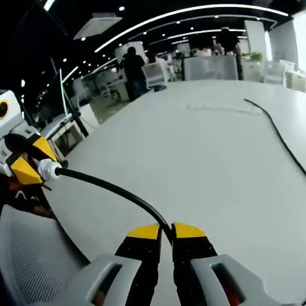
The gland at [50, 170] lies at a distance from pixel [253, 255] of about 27.1 cm.
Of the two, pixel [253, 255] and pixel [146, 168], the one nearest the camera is pixel [253, 255].
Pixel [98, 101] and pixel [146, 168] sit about 539.7 cm from each other.
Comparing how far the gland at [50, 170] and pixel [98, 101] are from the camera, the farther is pixel [98, 101].
